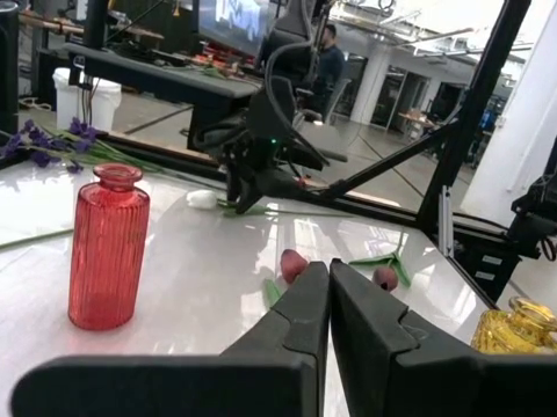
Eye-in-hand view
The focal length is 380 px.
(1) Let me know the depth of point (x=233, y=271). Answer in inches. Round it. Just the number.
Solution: 18
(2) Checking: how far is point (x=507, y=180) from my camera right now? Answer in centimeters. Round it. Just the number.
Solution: 339
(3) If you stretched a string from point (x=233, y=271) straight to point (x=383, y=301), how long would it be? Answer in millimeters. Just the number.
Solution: 404
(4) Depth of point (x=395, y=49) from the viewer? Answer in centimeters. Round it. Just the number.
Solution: 439
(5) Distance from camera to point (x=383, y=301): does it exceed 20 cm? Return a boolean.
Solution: False
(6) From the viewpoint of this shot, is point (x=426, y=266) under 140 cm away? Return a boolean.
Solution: True
